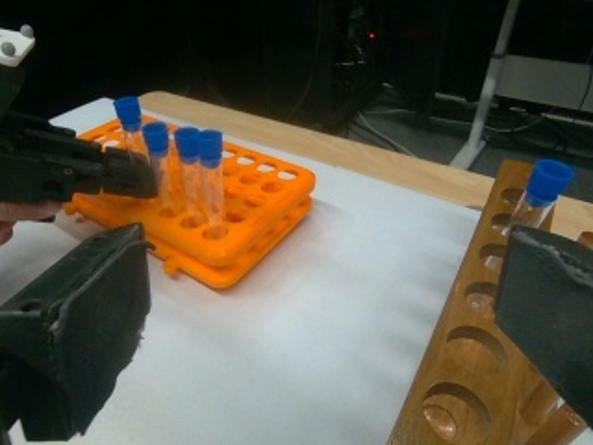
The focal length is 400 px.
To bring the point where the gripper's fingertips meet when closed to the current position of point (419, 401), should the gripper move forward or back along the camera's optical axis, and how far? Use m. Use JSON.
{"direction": "forward", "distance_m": 0.034}

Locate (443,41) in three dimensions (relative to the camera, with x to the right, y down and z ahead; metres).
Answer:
(0.532, -0.655, 1.471)

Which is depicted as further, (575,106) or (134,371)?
(575,106)

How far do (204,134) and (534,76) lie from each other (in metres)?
1.589

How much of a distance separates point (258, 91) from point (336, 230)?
4.634 feet

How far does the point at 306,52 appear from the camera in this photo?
4.934 ft

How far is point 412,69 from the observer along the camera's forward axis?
1.759 m

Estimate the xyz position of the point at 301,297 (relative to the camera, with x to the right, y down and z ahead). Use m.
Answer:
(0.003, 0.055, 0.295)

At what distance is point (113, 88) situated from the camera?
1.368 m

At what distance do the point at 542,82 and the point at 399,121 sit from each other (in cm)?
62.8

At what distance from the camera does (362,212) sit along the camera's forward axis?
0.373 meters

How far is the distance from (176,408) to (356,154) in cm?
35.7

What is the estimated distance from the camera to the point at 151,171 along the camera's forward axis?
283 mm

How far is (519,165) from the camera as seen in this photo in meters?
0.270

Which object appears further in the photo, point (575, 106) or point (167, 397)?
point (575, 106)

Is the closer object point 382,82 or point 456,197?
point 456,197

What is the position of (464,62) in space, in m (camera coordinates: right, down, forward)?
(0.795, -0.762, 1.935)

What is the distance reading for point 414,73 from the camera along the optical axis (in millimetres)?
1745

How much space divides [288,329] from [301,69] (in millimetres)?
1435

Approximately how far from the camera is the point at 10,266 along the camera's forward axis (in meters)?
0.323

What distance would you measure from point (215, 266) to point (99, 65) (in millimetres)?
1298

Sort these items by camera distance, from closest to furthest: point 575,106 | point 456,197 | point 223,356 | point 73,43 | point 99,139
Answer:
point 223,356
point 99,139
point 456,197
point 73,43
point 575,106

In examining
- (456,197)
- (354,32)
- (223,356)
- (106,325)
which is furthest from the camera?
(354,32)

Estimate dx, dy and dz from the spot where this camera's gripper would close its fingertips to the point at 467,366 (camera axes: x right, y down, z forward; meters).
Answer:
(0.063, 0.050, 0.047)

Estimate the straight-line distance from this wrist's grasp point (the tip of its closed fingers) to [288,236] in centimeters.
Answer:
23.6

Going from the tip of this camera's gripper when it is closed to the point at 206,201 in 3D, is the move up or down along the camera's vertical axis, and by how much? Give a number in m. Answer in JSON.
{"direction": "up", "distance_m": 0.020}

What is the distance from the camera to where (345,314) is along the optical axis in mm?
283
